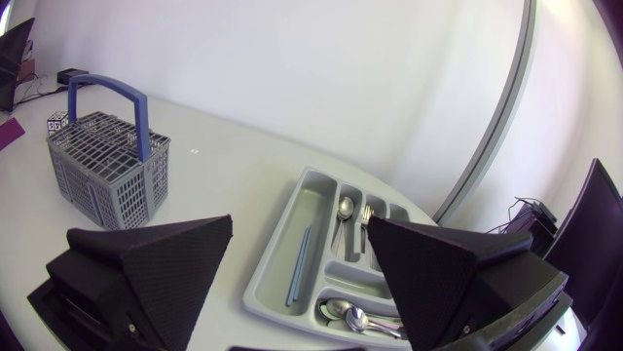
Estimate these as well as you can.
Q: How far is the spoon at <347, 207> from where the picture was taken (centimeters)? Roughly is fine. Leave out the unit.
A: 49
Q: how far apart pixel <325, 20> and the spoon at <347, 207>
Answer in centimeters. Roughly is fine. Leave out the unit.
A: 57
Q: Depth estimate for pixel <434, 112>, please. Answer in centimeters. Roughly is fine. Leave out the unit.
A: 70
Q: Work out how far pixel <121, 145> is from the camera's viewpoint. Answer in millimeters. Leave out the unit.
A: 252
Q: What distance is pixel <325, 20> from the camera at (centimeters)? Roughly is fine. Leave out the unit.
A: 60
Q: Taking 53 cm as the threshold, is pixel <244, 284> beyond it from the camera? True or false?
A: False
